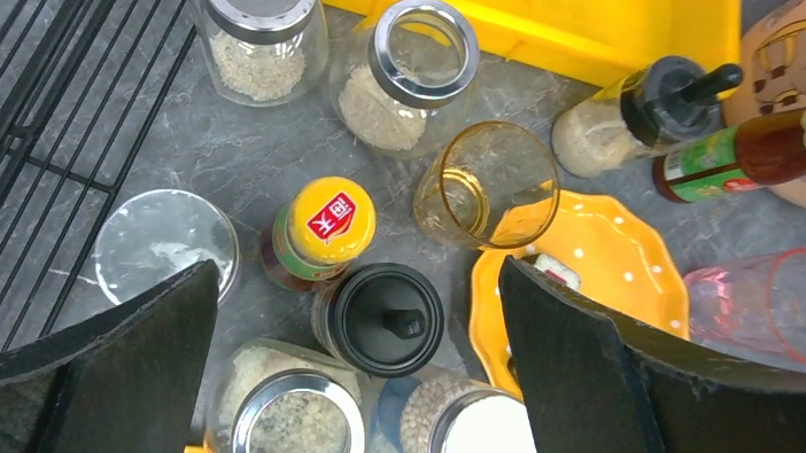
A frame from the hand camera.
In terms of the image's left and right, which way does the yellow tray @ <596, 239> go to reach the yellow cap @ <332, 207>?
left

Where the yellow cap @ <332, 207> currently is, that's where the black-lidded jar @ <377, 310> should go; what's the move in the camera's left/right, up/down and forward/back directions? Measure in cm. Positive means right and down and forward.
-1.8, -5.4, -7.7

In camera depth, does carrying the yellow cap @ <332, 207> to the yellow tray @ <596, 239> take it farther from the lens or closer to the lens?
farther

In this photo, which way must the black-lidded jar @ <377, 310> travel vertically to reach the yellow tray @ <596, 239>: up or down?
up

